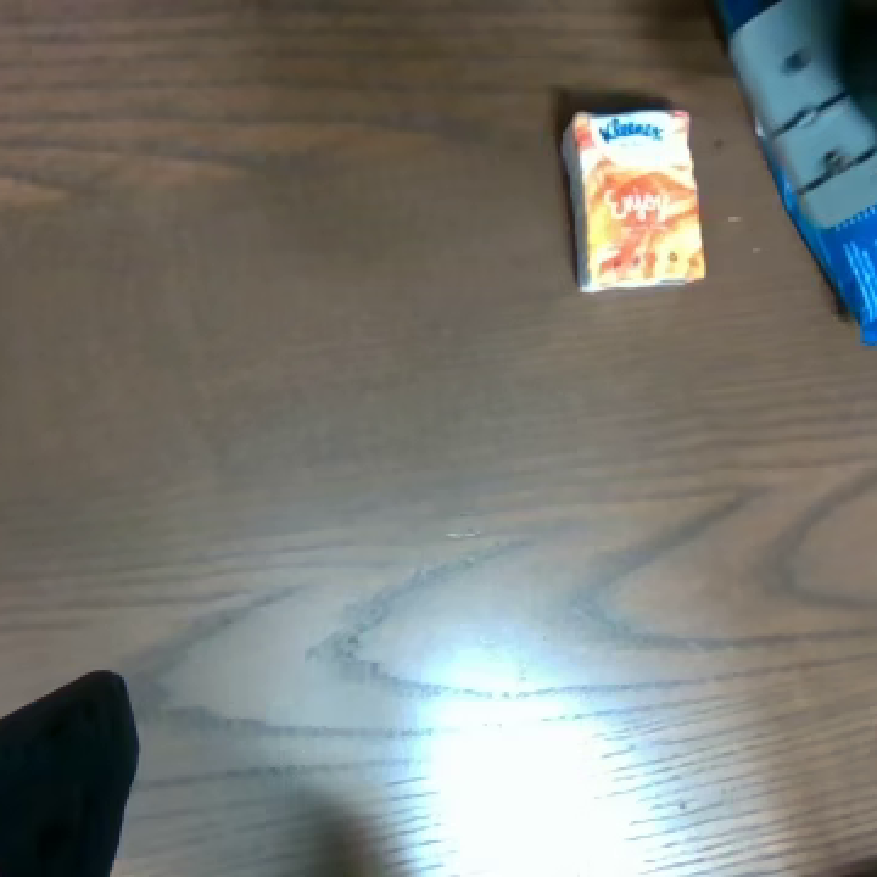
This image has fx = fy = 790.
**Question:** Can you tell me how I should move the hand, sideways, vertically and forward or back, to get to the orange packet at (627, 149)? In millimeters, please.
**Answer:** 52 to the right, 36 up, 284 forward

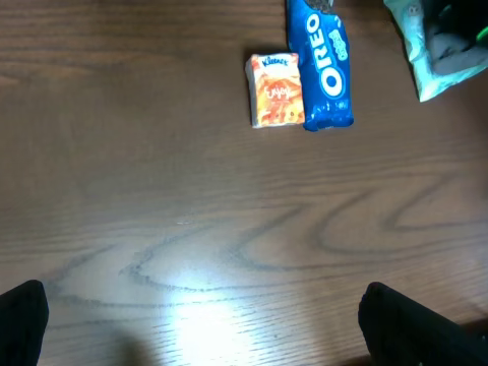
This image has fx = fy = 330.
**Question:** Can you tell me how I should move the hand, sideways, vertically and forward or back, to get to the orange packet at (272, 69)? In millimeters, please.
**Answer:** 73 to the right, 29 up, 282 forward

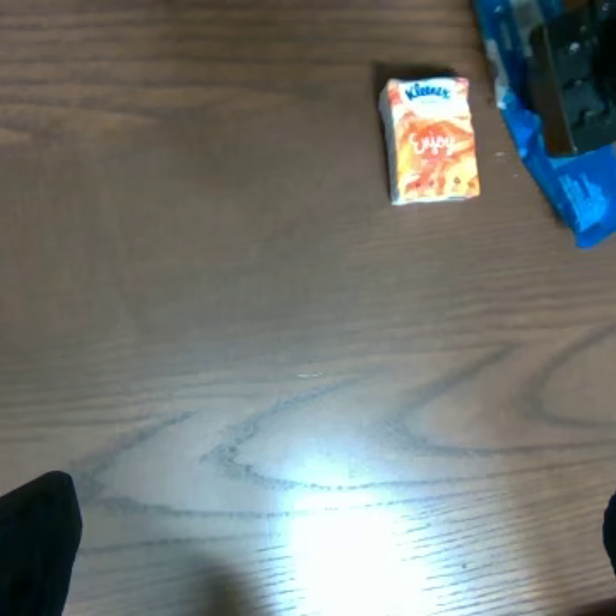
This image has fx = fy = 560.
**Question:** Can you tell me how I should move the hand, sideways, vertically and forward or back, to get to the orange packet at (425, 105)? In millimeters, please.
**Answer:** 53 to the right, 35 up, 289 forward

